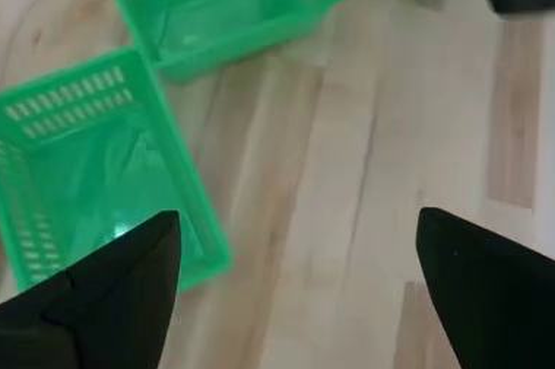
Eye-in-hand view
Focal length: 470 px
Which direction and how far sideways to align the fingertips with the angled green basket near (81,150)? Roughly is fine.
left 14 centimetres
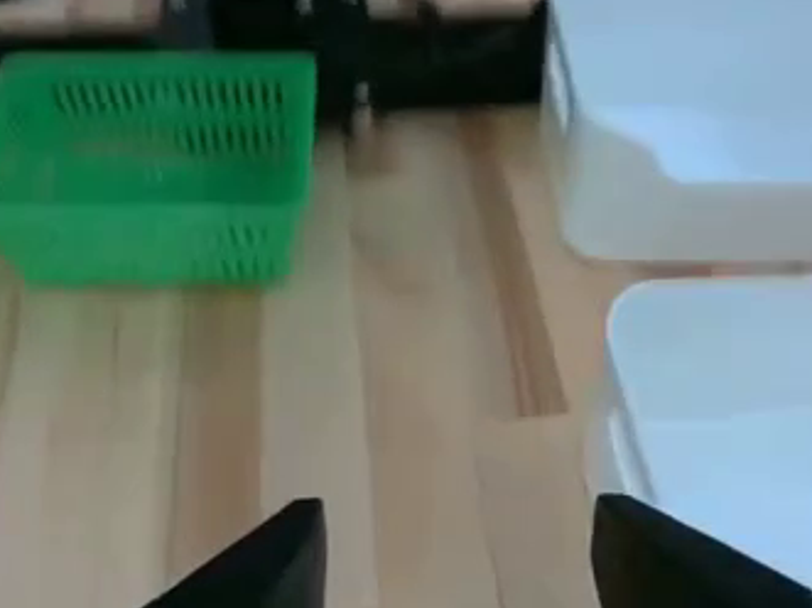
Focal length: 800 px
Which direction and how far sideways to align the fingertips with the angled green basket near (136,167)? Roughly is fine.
left 15 centimetres
